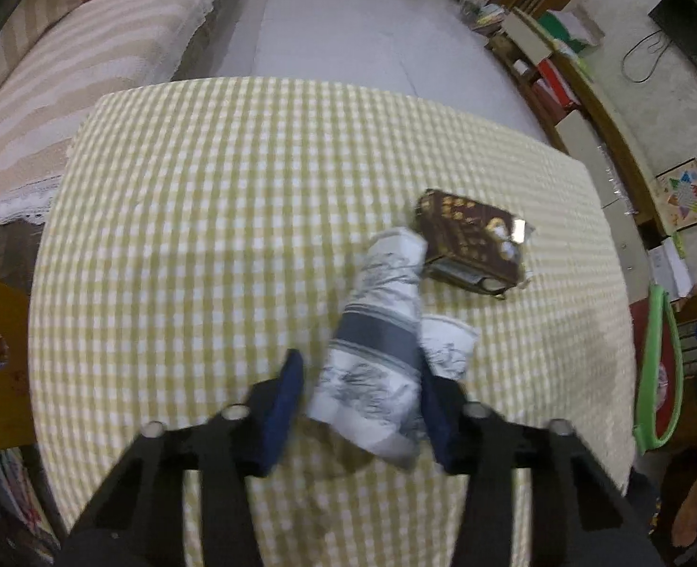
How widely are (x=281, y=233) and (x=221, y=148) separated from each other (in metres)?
0.066

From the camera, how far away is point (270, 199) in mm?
143

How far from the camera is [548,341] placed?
168 mm

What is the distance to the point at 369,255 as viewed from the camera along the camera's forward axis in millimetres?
122

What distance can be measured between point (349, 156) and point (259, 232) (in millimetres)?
72

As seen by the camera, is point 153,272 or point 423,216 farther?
point 423,216

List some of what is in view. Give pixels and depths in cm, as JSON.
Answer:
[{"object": "torn brown snack box", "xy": [473, 246], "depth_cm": 13.9}, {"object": "yellow-checked tablecloth", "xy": [218, 222], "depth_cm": 13.3}]

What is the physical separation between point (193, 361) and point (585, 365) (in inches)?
10.77

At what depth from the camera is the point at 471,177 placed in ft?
0.614

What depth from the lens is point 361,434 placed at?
8.5cm

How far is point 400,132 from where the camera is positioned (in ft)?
0.592

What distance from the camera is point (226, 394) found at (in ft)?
0.372

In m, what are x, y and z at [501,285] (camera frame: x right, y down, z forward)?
(0.086, 0.001, 0.148)

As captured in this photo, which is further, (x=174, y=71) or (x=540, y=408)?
(x=174, y=71)

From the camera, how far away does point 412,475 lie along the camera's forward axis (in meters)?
0.123

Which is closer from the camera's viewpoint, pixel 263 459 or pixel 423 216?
pixel 263 459

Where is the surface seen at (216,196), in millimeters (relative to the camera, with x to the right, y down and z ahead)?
(-69, -45, 136)

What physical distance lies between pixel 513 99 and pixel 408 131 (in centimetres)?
148.8
